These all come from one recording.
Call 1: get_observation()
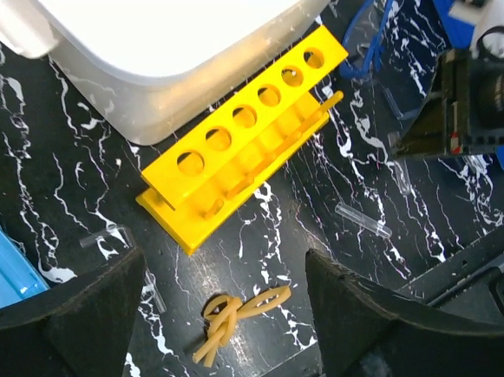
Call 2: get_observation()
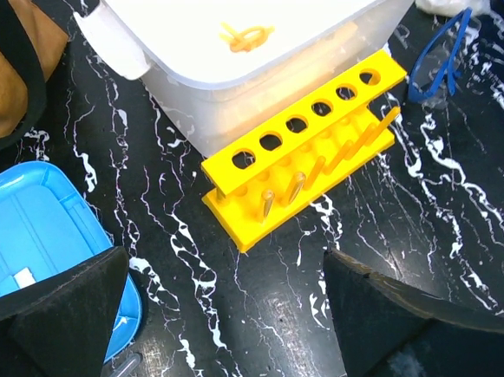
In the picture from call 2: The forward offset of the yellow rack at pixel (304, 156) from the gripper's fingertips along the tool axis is 22.4 cm.
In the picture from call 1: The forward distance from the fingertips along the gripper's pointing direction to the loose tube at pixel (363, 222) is 16.9 cm.
